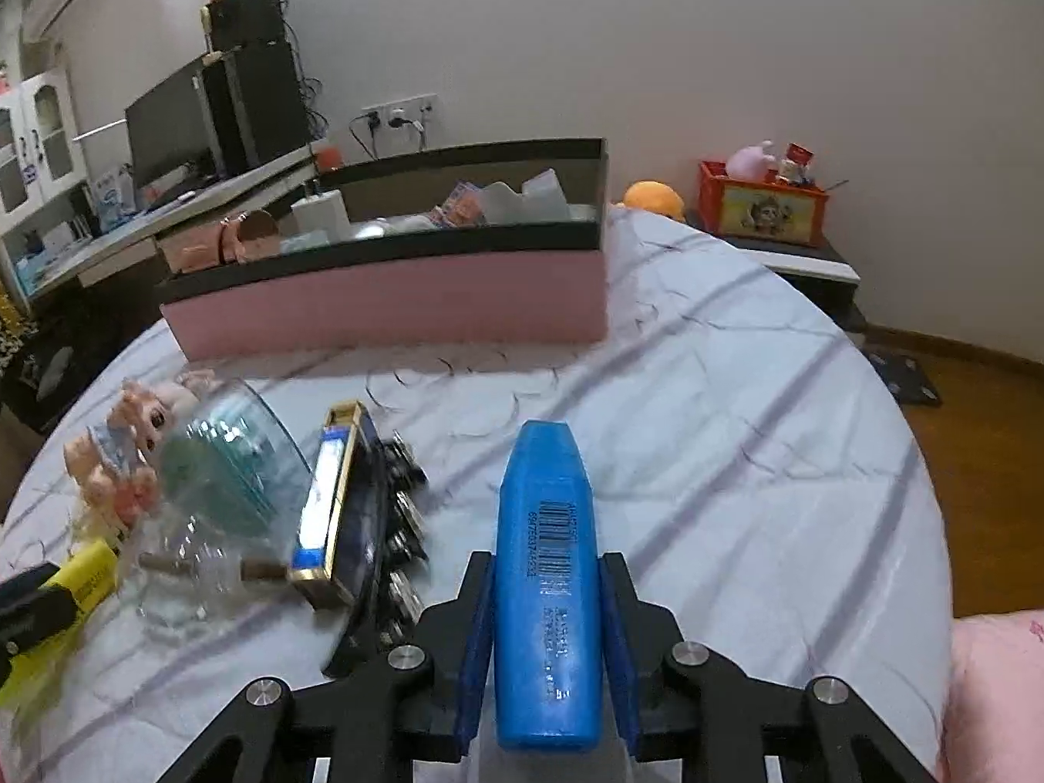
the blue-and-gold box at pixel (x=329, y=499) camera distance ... 13.9 cm
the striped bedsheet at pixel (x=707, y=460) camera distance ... 15.7 cm
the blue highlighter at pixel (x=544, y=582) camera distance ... 10.6 cm
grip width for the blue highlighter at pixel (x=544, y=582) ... 2.5 cm
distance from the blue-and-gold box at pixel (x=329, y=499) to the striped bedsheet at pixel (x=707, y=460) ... 12.6 cm
